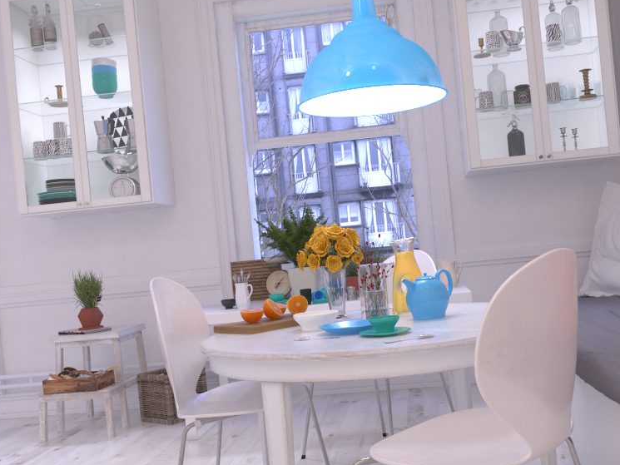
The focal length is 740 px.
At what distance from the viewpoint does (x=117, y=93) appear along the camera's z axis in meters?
4.32

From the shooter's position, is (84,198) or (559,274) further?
(84,198)

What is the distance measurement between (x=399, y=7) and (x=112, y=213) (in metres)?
2.20

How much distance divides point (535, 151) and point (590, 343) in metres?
1.76

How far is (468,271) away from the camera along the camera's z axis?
174 inches

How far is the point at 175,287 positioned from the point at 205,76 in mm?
2469

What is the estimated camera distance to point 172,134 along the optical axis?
4.68 m

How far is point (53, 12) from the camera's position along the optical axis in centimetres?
438

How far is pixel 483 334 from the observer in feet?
4.40

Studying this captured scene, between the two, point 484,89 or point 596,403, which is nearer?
point 596,403

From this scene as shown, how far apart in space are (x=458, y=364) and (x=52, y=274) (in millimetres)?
3569

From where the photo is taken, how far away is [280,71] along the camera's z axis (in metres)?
4.73

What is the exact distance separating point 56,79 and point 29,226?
1.01 meters

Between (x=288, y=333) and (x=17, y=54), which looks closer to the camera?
(x=288, y=333)

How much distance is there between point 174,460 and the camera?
10.9ft

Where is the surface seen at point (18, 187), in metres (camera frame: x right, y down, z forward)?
(-1.70, -0.26, 4.40)

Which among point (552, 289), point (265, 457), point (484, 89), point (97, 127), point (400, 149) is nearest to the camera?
point (552, 289)

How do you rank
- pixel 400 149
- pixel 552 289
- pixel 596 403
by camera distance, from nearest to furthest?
pixel 552 289 < pixel 596 403 < pixel 400 149

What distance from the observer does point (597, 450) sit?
92.2 inches

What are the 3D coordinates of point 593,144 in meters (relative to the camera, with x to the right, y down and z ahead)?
(1.53, -0.48, 3.93)

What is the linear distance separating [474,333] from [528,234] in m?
2.61

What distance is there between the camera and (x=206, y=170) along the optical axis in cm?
465

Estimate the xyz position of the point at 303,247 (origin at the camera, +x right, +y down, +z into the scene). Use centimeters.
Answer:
(-3, 8, 395)
